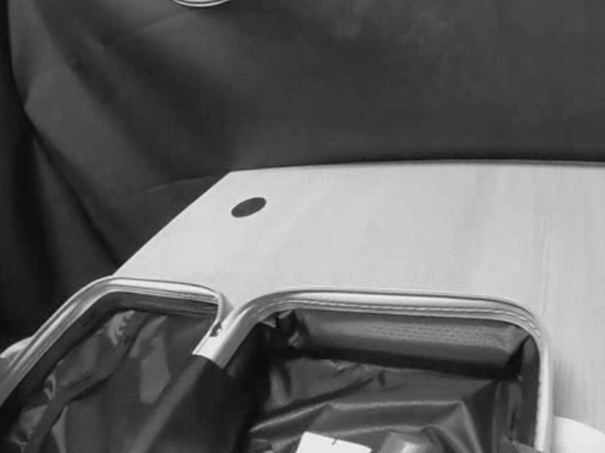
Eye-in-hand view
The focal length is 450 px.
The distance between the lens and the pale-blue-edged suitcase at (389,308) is 28.5 centimetres.
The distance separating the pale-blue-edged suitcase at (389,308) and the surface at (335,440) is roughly 11.3 centimetres.
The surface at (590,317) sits 30.6 centimetres from the camera.
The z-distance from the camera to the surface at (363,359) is 31.1 centimetres.
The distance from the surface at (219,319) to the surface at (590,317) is 30.8 centimetres.
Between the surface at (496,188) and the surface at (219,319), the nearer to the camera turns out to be the surface at (219,319).
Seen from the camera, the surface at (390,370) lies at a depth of 30.4 centimetres.
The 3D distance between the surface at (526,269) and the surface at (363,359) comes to 19.8 centimetres.
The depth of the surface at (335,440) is 26.9 centimetres.
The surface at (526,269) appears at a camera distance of 38.1 centimetres.
